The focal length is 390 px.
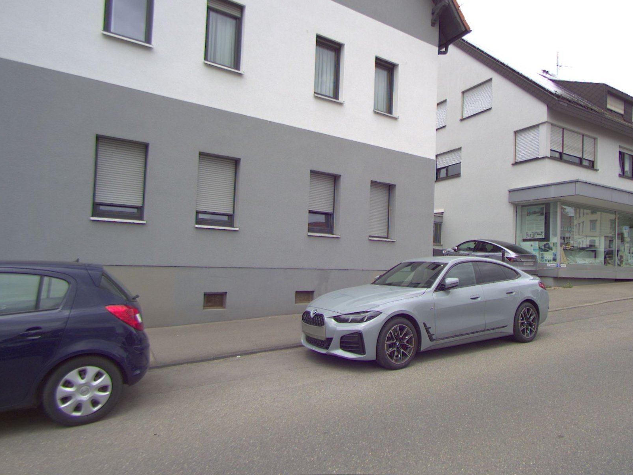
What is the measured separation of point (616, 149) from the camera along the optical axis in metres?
18.6

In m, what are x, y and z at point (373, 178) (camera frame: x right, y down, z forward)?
(1.52, -1.52, 10.36)

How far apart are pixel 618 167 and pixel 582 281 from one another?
279 inches

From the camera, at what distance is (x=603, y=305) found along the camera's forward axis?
31.7ft

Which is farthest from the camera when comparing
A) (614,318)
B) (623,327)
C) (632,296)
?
(632,296)

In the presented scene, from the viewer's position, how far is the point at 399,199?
35.0ft

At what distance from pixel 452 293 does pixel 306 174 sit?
480cm

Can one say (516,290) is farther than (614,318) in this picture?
No

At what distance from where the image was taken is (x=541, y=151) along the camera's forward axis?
15308 millimetres

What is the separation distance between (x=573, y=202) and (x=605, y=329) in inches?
450

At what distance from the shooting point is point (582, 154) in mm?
16523

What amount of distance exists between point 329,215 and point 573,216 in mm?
12350

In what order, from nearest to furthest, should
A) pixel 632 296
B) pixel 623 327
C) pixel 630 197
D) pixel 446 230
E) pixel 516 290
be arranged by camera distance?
pixel 516 290, pixel 623 327, pixel 632 296, pixel 630 197, pixel 446 230

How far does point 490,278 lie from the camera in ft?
20.5

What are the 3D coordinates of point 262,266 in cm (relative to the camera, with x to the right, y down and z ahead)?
(-120, 63, 879)

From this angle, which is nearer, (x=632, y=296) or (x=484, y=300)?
(x=484, y=300)

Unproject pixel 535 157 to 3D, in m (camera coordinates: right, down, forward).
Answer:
(8.95, -3.15, 15.39)

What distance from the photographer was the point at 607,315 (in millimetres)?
8258

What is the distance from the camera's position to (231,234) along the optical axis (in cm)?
847

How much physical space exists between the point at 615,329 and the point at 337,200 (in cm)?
631

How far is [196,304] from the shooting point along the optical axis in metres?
8.07

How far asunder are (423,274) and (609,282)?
479 inches
